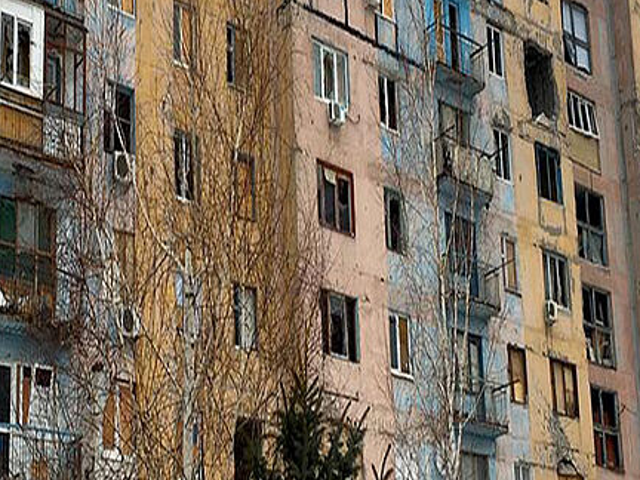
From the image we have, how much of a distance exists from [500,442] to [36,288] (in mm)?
10733

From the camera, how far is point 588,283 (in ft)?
102

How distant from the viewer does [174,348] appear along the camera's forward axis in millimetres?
19942

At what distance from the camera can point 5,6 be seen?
21.3m

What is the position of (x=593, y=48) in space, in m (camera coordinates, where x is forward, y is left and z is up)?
(33.47, -6.29, 4.42)

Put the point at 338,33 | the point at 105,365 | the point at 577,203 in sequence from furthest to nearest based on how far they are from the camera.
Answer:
the point at 577,203 → the point at 338,33 → the point at 105,365

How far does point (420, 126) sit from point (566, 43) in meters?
6.52

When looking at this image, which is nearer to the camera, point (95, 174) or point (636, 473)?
point (95, 174)

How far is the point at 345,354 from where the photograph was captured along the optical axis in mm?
24915

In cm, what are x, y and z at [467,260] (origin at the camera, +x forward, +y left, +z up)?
(2778, -283, -39)

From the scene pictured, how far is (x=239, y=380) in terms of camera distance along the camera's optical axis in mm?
20389

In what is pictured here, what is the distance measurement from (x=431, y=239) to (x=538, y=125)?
520 cm

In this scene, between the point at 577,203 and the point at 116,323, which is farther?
the point at 577,203

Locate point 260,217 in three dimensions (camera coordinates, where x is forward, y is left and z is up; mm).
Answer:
(22471, 938, 358)

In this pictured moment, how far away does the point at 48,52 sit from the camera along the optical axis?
21.9 meters

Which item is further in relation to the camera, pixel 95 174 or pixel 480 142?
pixel 480 142

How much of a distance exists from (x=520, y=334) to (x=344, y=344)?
5.21 m

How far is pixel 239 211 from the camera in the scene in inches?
841

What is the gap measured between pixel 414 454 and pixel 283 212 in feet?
15.9

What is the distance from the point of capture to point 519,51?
102 ft

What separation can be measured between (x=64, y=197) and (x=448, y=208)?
30.4 feet

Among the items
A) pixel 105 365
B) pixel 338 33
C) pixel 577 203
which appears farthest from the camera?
pixel 577 203

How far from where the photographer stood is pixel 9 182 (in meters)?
21.1
